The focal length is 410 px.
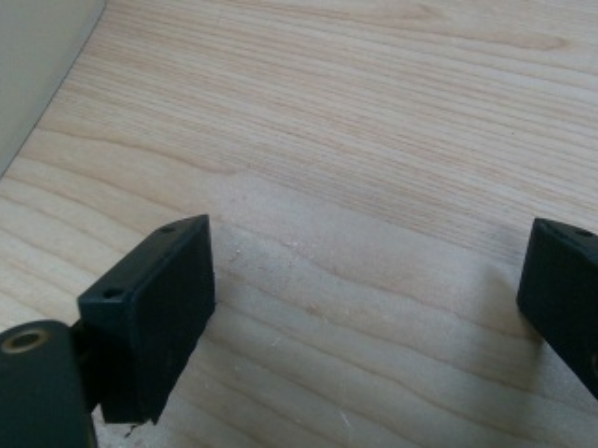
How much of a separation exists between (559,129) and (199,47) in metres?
0.126

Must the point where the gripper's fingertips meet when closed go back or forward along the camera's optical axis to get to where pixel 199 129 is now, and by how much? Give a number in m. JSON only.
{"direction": "forward", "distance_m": 0.020}

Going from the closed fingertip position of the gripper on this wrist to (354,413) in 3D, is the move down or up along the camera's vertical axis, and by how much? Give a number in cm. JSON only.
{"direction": "down", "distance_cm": 3.6}

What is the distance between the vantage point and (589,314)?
67 mm

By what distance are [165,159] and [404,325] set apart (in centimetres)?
8.5

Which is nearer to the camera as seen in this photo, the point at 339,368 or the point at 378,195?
the point at 339,368

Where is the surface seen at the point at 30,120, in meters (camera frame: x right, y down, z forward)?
(-0.086, -0.034, 0.137)

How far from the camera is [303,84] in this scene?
137 millimetres

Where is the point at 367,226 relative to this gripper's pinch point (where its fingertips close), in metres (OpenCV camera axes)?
(0.002, -0.006, -0.001)

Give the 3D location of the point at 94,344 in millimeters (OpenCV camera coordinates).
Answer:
(-31, 18, 63)

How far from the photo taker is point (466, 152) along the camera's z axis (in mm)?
120

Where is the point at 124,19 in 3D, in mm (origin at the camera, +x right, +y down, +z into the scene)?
(-67, -79, 160)

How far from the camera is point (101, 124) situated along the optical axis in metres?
0.135

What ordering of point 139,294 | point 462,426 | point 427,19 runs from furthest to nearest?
point 427,19
point 462,426
point 139,294

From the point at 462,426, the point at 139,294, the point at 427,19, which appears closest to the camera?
the point at 139,294

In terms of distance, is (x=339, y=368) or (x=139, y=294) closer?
(x=139, y=294)

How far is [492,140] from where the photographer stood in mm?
121

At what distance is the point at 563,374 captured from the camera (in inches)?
3.52

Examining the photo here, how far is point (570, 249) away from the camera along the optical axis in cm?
7.1

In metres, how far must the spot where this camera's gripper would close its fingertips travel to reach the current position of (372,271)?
0.009

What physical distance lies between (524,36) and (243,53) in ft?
0.335

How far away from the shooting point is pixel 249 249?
11.0 cm

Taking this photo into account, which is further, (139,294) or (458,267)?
(458,267)

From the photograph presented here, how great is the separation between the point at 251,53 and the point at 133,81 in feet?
0.137

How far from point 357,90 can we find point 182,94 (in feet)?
0.193

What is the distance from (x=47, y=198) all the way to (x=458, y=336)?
12.0 centimetres

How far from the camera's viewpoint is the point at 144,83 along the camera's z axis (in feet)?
0.468
